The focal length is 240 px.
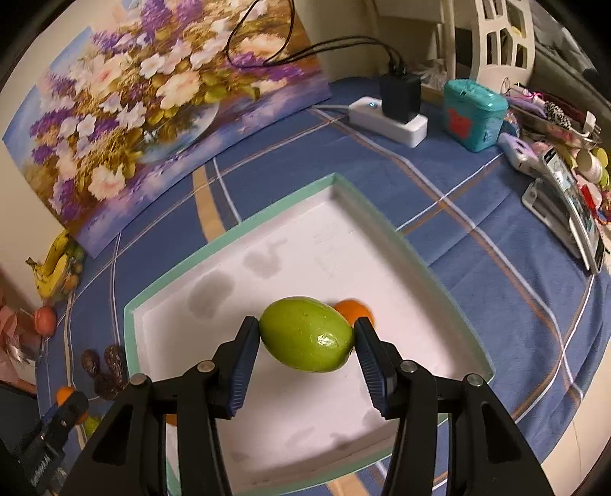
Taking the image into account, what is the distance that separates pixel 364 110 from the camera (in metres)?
0.28

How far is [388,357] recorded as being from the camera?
79 mm

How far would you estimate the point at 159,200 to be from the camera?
0.35 m

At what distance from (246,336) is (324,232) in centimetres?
15.2

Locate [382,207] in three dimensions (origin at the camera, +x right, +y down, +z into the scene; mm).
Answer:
(79, -55, 225)

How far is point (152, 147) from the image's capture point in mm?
296

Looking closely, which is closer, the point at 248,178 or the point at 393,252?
the point at 393,252

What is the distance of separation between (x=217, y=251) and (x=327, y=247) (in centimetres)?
11.3

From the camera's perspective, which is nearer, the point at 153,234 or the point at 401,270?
the point at 401,270

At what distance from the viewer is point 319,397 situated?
0.16 metres

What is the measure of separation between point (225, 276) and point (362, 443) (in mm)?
201

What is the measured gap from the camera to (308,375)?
0.558 feet

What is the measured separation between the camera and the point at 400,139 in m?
0.27

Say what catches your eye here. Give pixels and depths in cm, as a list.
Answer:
- teal box (474,114): 18.9 cm
- small orange (353,310): 15.6 cm
- charger (397,110): 23.4 cm
- green mango (306,333): 10.2 cm

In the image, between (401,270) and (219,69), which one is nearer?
(401,270)

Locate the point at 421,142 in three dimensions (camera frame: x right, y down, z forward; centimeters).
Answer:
(15.9, -16.2, 26.0)

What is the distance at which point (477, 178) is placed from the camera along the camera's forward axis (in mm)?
211

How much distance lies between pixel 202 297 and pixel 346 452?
0.658ft
